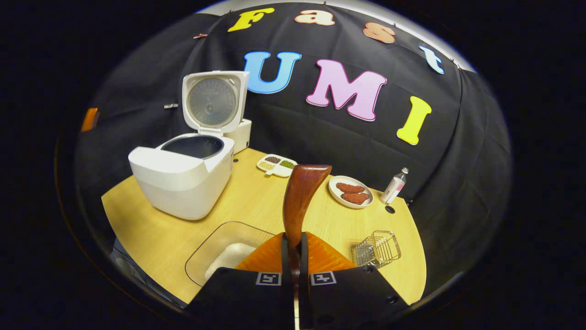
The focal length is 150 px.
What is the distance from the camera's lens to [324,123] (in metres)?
0.692

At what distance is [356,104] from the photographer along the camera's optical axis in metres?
0.608

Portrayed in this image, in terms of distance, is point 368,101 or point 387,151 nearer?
point 368,101

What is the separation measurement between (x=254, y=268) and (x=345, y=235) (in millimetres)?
366

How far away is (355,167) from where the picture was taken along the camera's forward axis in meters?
0.758

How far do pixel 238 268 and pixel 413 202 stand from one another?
111.0cm

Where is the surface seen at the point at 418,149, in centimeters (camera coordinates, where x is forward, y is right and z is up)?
(61.6, 73.1, 12.6)

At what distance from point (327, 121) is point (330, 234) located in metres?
0.579

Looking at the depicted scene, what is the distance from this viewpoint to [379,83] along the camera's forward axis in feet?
1.712

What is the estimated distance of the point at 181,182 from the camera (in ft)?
0.683

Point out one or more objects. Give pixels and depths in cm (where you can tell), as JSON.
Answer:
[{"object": "wooden table", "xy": [256, 206], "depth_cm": 40.7}, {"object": "wire chopstick holder", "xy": [376, 249]}, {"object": "wooden spoon", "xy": [299, 201], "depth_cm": 10.4}, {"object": "small bottle", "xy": [394, 185], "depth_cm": 49.7}, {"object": "rice cooker", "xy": [183, 174], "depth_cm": 20.6}]

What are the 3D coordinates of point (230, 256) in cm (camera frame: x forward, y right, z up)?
(21.9, -12.7, -20.0)

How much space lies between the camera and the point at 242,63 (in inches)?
23.06

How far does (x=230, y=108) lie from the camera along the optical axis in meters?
0.385

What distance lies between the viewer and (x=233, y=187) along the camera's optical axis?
456 mm

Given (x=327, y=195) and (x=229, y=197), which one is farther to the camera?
(x=327, y=195)

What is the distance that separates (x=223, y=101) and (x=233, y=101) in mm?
41

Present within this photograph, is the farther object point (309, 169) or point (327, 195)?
point (327, 195)
